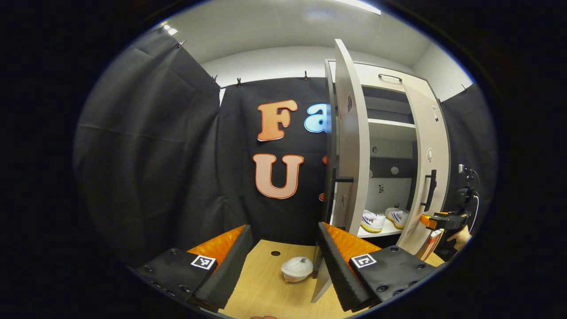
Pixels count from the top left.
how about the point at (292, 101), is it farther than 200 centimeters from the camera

no

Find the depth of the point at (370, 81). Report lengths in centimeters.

roughly 39.2 centimeters

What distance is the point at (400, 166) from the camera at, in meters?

roughly 0.589 meters

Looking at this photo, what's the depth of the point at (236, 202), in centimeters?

roughly 85.8 centimeters

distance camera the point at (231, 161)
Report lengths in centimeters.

roughly 85.2 centimeters

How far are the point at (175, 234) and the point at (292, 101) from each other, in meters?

roughly 1.134 meters

